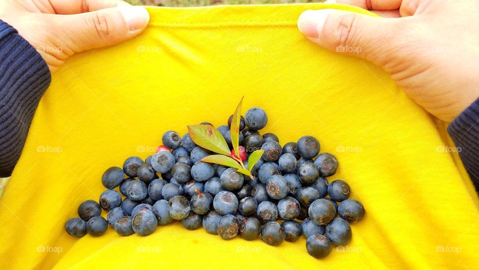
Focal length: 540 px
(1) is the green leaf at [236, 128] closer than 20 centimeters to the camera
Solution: no
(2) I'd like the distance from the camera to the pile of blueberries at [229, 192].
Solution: I'd estimate 31.6 centimeters.
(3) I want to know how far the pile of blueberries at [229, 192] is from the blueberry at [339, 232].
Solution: Roughly 6.7 centimeters.
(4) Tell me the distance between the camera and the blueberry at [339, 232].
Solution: That's 31.2 centimeters.
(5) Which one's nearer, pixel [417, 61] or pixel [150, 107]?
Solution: Pixel [417, 61] is nearer.
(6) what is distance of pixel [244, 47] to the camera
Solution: Roughly 34.3 centimeters from the viewpoint.
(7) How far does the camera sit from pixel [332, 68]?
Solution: Depth: 33.5 centimeters.
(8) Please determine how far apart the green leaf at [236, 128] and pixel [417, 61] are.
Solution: About 11.1 centimeters apart.
